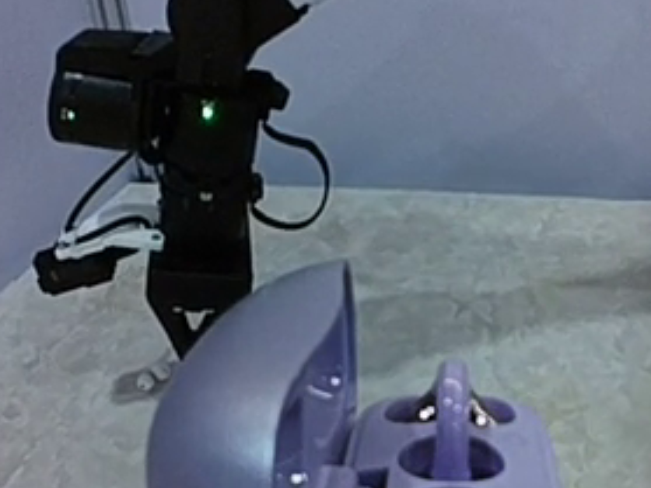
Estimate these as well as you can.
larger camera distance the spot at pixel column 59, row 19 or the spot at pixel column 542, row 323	spot at pixel column 59, row 19
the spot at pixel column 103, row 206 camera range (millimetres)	908
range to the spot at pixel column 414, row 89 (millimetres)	814
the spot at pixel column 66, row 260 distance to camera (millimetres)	495
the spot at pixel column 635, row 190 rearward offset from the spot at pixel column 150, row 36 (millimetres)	301
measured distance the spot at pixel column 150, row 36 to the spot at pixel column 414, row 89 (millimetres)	404
